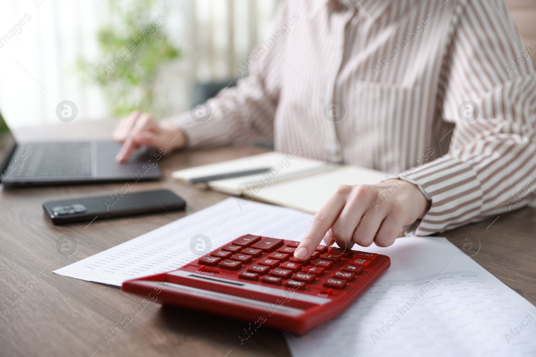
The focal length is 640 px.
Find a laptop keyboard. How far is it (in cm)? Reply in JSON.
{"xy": [56, 161], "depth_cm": 80.2}
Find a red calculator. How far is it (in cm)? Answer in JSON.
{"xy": [267, 281], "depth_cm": 47.4}
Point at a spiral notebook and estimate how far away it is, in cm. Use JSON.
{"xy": [284, 179], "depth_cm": 74.6}
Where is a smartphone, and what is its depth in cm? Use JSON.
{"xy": [112, 205], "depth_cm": 64.7}
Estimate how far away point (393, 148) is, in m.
0.867
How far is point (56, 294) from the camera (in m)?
0.494
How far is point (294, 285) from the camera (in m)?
0.468
